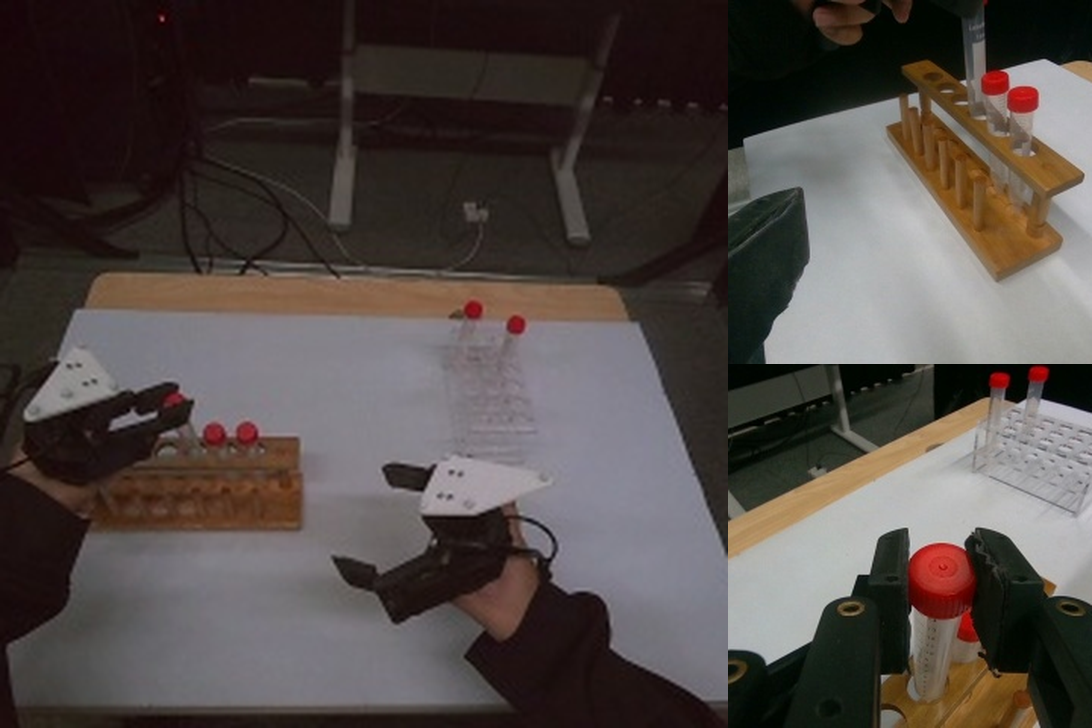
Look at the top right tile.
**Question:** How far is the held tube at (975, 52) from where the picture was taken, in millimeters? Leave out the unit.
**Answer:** 250

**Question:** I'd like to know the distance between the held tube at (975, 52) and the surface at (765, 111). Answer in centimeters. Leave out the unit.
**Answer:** 110.6

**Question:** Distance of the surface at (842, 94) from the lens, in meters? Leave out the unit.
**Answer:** 1.167

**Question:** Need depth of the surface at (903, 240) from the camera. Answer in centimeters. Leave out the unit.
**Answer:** 30.2

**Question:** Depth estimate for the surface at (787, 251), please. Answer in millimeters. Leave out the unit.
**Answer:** 79

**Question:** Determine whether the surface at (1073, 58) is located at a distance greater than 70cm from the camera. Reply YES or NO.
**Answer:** YES.

